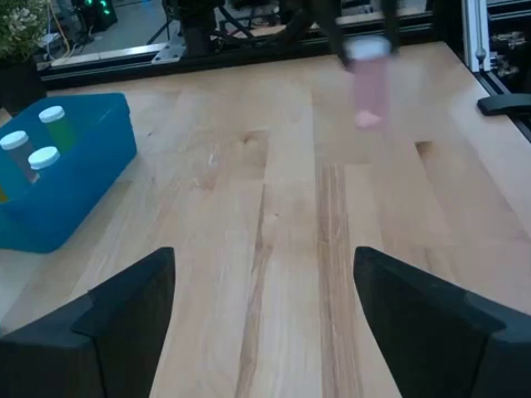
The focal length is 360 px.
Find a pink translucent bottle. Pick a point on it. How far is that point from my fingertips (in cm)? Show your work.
Where the fingertips would meet: pixel (267, 264), depth ≈ 11.0 cm
Pink translucent bottle: pixel (367, 49), depth ≈ 24.1 cm
Ahead = object depth − fingertip depth = 24.1 − 11.0 = 13.1 cm
Right of the fingertips ≈ 8.1 cm
Down from the fingertips ≈ -12.3 cm
Distance = √(ahead² + right² + down²) = √(13.1² + 8.1² + (-12.3)²) = 19.7 cm
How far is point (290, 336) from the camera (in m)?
0.22
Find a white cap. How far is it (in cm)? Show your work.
Location: (43, 158)
Edge pixels: (30, 164), (57, 150)
Span in the image = √((57 − 30)² + (164 − 150)²) = 30 px
Real span ≈ 2.6 cm
Depth = focal length × real span / span in the image = 360 × 2.6 / 30 = 31.2 cm
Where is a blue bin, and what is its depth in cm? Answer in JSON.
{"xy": [28, 224], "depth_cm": 28.6}
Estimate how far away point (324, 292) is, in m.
0.24
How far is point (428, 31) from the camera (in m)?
0.50
